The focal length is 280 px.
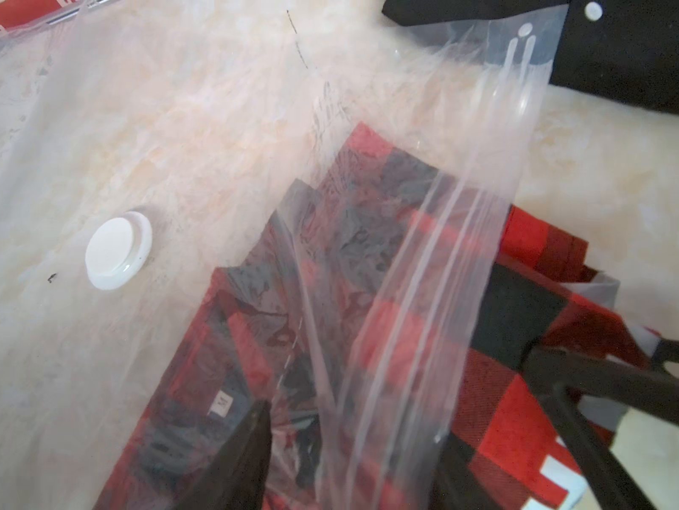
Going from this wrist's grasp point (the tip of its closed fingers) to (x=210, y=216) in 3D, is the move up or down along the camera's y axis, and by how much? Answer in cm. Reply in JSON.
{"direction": "up", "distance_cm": 7.6}

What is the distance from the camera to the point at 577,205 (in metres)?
0.186

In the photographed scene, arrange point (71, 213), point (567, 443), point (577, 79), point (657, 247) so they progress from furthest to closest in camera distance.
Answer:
point (71, 213), point (577, 79), point (657, 247), point (567, 443)

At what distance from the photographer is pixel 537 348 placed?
104 millimetres

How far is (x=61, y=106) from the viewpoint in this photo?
24.6cm

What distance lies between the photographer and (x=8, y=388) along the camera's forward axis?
0.190m

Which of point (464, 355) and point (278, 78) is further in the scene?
point (278, 78)

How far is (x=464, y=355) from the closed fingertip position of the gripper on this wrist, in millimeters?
58

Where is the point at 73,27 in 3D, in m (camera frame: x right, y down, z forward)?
(-0.260, -0.208, 0.270)

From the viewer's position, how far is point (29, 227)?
0.718ft

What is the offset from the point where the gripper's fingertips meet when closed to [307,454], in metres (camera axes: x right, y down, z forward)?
(-0.012, 0.034, 0.033)

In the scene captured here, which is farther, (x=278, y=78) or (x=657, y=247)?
(x=278, y=78)

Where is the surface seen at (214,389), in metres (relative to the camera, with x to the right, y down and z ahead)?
(-0.067, 0.067, 0.152)

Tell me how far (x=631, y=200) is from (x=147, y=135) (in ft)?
1.149

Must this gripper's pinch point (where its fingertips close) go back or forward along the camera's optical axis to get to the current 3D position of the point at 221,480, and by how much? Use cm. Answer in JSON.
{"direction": "back", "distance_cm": 3.3}

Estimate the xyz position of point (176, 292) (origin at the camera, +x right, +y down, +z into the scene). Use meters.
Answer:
(-0.113, 0.024, 0.196)

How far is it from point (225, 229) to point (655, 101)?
11.69 inches

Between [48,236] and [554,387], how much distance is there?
325mm

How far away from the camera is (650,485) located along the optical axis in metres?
0.150

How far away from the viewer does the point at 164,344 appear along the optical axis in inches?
7.39

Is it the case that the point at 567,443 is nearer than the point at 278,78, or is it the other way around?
the point at 567,443

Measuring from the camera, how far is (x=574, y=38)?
188 millimetres

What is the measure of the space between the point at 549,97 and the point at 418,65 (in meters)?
0.095

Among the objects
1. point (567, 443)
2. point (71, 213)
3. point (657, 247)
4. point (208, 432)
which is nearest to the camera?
point (567, 443)

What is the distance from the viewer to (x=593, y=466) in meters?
0.083

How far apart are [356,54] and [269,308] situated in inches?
7.84

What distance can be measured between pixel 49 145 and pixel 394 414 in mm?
331
